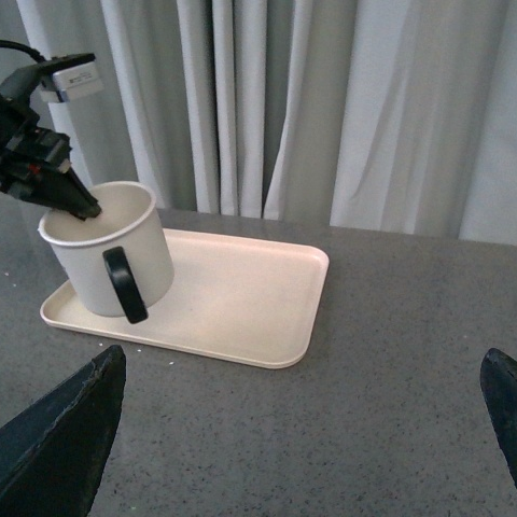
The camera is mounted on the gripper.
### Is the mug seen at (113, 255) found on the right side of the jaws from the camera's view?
No.

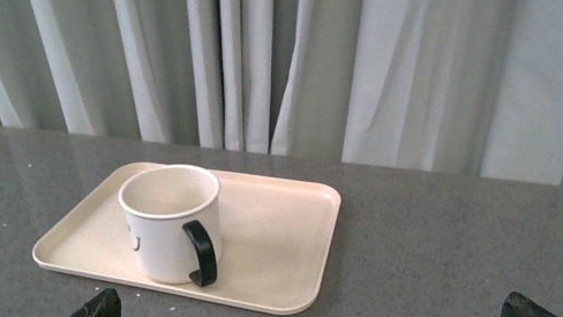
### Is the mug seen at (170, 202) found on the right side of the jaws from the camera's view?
No.

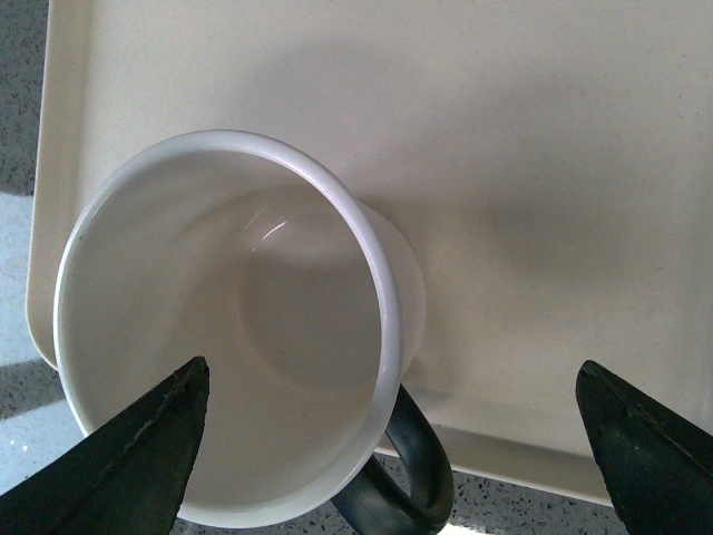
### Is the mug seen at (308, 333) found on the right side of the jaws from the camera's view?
No.

